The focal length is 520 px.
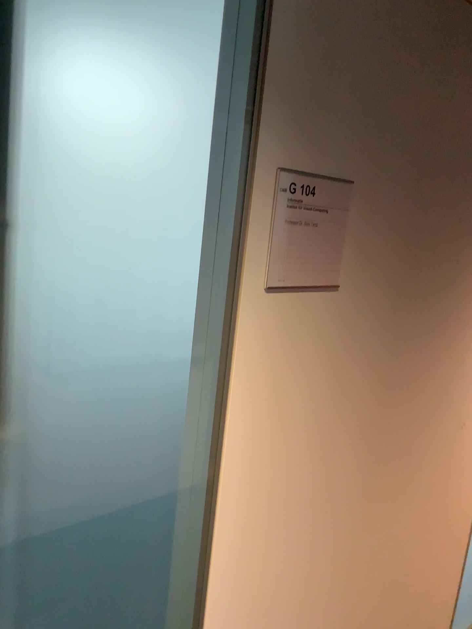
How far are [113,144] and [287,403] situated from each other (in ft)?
1.94

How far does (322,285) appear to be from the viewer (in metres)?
1.05

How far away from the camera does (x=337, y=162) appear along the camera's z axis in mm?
1015

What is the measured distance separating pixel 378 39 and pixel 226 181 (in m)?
0.45

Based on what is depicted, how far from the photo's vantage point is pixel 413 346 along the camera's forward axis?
1362 mm

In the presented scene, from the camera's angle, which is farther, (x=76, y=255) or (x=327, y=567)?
(x=327, y=567)

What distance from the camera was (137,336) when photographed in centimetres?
92

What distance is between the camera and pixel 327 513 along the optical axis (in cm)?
124

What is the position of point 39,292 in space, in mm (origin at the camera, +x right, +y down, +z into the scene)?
(-296, -23, 790)

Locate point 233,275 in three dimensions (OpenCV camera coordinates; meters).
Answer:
(0.00, -0.06, 0.91)

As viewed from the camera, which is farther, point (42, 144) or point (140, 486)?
point (140, 486)

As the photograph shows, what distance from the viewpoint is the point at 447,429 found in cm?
159

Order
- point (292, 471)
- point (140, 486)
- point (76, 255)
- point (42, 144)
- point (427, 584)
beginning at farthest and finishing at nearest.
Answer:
1. point (427, 584)
2. point (292, 471)
3. point (140, 486)
4. point (76, 255)
5. point (42, 144)

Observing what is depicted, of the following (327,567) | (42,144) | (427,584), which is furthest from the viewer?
(427,584)

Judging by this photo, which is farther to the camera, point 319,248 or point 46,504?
point 319,248

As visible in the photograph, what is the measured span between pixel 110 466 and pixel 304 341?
44cm

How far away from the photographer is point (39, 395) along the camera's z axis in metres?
0.82

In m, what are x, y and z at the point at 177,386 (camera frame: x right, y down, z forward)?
(-0.11, 0.15, 1.00)

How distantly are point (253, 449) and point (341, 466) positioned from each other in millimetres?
329

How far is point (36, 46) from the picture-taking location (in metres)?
0.72

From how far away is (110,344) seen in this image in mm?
887

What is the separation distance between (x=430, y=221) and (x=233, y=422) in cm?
72

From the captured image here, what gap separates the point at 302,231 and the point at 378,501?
2.71ft
